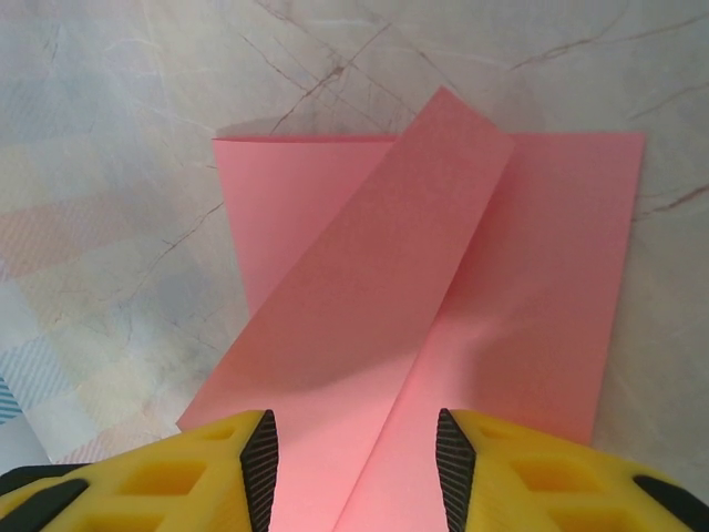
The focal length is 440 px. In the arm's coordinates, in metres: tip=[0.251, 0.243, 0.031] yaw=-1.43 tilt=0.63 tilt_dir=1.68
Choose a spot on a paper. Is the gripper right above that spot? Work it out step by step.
Paper: pixel (444, 288)
Where the gripper would land: (398, 387)
Gap right in the picture ≈ 0.009 m
Gap up in the picture ≈ 0.028 m
Picture right, in the arm's axes = (cos(yaw), sin(yaw)) = (cos(-1.43), sin(-1.43)) = (0.140, -0.990)
Picture up, in the arm's axes = (-sin(yaw), cos(yaw)) = (0.990, 0.140)
Move = gap right × picture right + gap up × picture up = 0.009 × (0.140, -0.990) + 0.028 × (0.990, 0.140) = (0.029, -0.005) m
New position = tip + move = (0.251, 0.243) + (0.029, -0.005) = (0.280, 0.238) m
Distance to move = √(0.029² + (-0.005)²) = 0.029 m
Lined up (within 0.02 m)? 0.029 ≥ 0.02, so no
